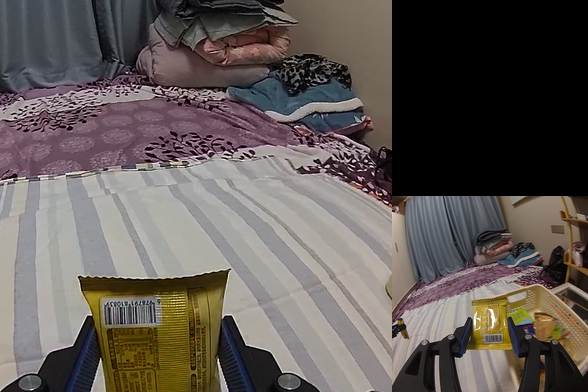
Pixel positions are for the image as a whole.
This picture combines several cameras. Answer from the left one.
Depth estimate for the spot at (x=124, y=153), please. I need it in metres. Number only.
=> 0.754
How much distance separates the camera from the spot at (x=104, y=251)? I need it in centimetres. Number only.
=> 35.2
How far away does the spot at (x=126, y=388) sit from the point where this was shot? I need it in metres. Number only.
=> 0.099
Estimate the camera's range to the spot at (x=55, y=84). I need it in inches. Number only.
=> 49.1
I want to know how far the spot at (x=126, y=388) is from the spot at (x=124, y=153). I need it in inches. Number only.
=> 27.4
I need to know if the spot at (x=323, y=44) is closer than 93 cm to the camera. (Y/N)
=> N
